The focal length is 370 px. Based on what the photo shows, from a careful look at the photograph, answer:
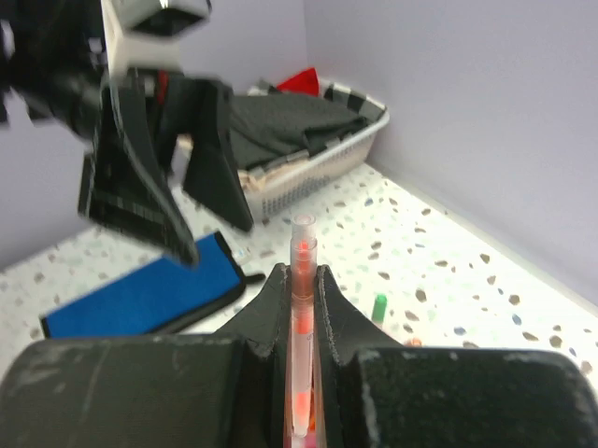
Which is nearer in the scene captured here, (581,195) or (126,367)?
(126,367)

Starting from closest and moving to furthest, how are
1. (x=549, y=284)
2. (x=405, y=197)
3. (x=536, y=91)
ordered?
1. (x=536, y=91)
2. (x=549, y=284)
3. (x=405, y=197)

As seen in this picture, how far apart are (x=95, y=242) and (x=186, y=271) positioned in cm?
22.0

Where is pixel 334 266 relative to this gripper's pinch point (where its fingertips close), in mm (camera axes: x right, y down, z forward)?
(47, 41, 440)

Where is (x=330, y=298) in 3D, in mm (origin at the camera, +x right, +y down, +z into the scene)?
(7, 20, 106)

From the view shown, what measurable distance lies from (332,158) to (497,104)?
0.269 meters

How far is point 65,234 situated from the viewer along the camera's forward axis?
0.706 m

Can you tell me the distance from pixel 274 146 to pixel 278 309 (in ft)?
1.747

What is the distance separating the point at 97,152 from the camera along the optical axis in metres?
0.224

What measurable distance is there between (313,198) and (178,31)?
1.557 feet

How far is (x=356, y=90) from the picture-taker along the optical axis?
718mm

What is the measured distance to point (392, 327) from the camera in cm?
51.1

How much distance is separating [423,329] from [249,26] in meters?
0.619

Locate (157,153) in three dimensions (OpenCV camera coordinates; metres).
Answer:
(-0.113, -0.058, 0.279)

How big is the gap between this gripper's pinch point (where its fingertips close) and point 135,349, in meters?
0.117

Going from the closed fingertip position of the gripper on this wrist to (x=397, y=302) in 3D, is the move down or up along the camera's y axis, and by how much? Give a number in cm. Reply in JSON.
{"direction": "down", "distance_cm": 8.9}

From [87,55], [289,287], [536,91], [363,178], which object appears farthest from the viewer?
[363,178]

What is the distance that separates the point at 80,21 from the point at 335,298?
27.3 cm

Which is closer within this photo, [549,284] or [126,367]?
[126,367]

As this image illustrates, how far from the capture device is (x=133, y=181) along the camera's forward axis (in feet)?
0.776

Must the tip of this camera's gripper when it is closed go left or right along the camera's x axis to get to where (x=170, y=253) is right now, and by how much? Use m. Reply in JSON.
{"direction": "left", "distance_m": 0.090}

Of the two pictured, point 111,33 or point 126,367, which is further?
point 111,33

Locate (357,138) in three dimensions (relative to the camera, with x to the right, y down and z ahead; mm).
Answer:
(89, -158, 640)

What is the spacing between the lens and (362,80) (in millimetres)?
691

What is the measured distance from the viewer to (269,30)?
28.45 inches

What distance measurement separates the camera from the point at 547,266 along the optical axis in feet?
1.803

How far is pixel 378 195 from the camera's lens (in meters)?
0.688
